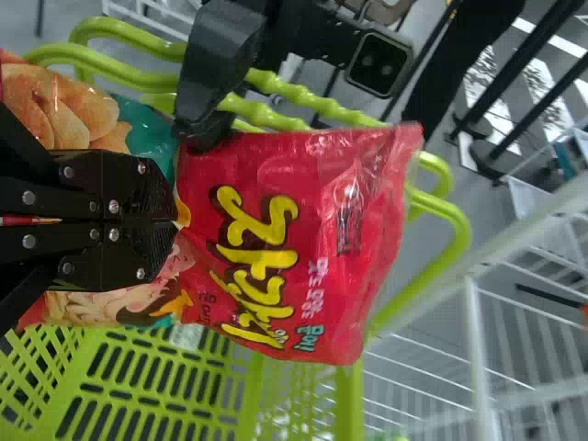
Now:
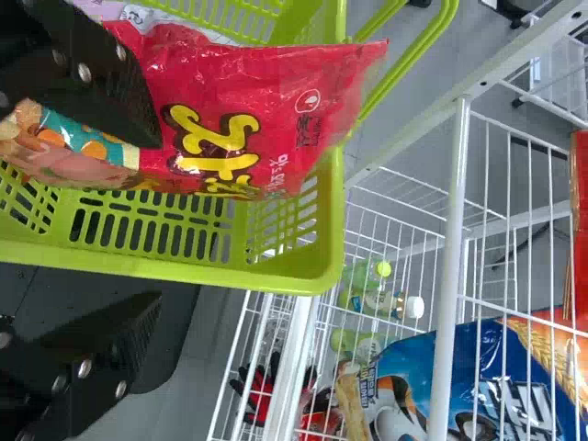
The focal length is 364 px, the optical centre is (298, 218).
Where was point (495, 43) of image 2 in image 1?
[482, 199]
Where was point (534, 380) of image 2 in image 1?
out of view
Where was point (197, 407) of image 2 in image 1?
out of view
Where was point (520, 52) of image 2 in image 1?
[517, 239]
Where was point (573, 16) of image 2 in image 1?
[557, 216]
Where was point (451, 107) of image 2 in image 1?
[457, 283]
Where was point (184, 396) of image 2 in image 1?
out of view
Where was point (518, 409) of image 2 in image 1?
out of view
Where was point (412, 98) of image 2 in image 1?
[411, 249]
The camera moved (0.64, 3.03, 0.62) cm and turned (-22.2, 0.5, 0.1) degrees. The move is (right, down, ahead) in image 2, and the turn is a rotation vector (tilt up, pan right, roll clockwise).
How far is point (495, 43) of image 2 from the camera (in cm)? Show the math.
Same point in image 1: (482, 199)
Lens distortion: small
Corrected for the turn = (482, 199) rotated by (22.2, -0.5, -0.1) degrees = (497, 47)
Disparity in y = 47 - 43 = 4 px, too small to triangulate
Depth ≈ 188.7 cm
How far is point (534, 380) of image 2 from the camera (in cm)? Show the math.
Same point in image 1: out of view, so can't triangulate
Depth ≈ 30.3 cm
